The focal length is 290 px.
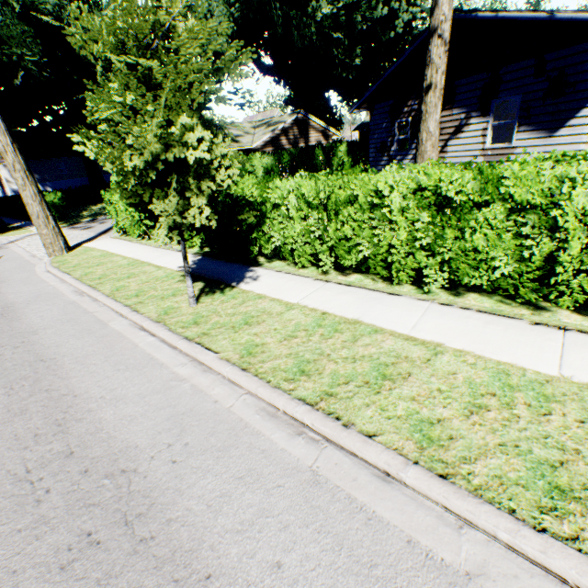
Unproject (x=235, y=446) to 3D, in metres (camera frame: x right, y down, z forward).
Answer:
(-0.64, 1.69, 3.25)

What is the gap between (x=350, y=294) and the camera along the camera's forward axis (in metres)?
5.93

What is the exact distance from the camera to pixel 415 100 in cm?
1354

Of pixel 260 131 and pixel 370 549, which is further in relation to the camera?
pixel 260 131

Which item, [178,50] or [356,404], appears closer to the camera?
[356,404]

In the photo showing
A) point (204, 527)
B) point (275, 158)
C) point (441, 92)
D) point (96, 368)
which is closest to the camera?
point (204, 527)

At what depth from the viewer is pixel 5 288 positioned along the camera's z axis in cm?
980

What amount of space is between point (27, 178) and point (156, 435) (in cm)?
1341

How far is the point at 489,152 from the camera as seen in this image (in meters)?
11.3

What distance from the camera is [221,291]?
6891 millimetres

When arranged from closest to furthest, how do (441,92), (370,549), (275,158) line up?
1. (370,549)
2. (441,92)
3. (275,158)

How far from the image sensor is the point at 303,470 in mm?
2908

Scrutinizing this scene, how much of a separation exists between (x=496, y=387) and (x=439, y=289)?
2.77m

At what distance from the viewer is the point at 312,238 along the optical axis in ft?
23.7

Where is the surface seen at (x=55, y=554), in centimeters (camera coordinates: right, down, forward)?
(-204, 223, 252)

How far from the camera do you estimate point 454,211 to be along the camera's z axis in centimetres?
498

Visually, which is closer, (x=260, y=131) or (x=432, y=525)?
(x=432, y=525)

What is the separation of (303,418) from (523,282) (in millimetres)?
4264

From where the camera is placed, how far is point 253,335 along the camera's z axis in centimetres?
501

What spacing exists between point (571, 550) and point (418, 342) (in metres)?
2.50

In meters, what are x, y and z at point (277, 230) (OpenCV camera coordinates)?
(-0.42, -1.68, 7.72)

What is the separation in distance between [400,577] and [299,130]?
1142 inches

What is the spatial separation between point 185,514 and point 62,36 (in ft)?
153
